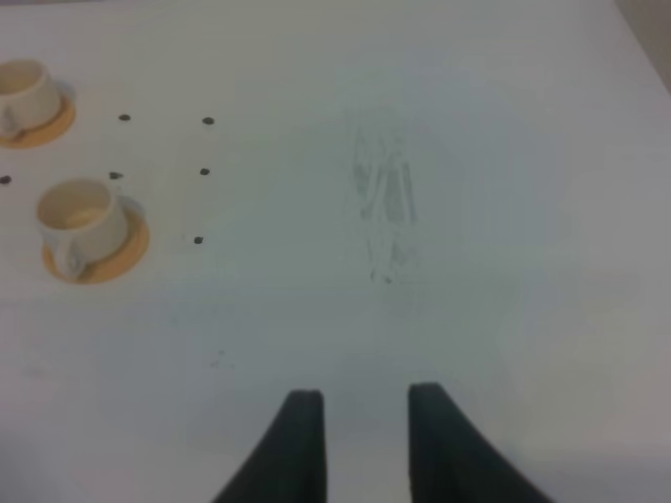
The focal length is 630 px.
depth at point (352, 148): 0.523 m.
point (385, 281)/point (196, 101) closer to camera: Point (385, 281).
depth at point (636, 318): 0.411 m.
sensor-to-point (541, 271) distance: 0.437 m.
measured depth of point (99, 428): 0.374 m.
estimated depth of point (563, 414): 0.371 m.
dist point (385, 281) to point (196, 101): 0.258 m.
